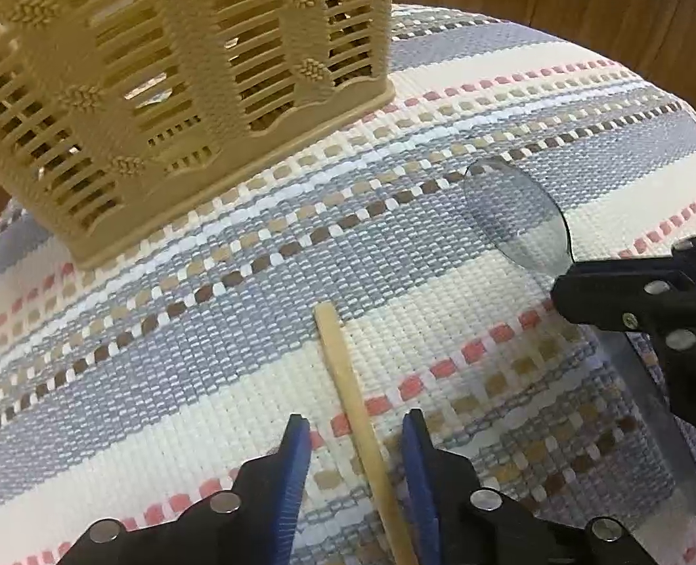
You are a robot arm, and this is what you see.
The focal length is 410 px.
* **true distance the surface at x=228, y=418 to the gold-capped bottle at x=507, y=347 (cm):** no gold-capped bottle in this image
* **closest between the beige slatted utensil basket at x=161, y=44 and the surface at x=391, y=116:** beige slatted utensil basket at x=161, y=44
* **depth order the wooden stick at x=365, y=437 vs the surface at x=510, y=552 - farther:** wooden stick at x=365, y=437
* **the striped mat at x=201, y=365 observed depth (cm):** 14
